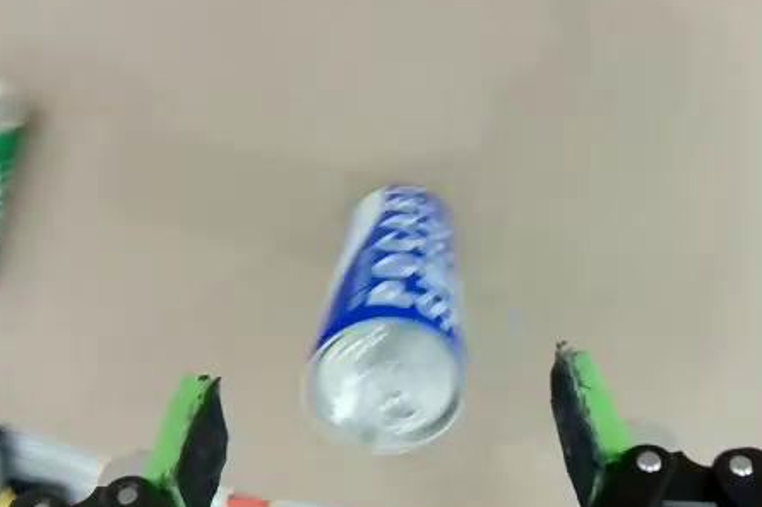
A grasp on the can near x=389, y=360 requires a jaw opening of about 4.5cm.
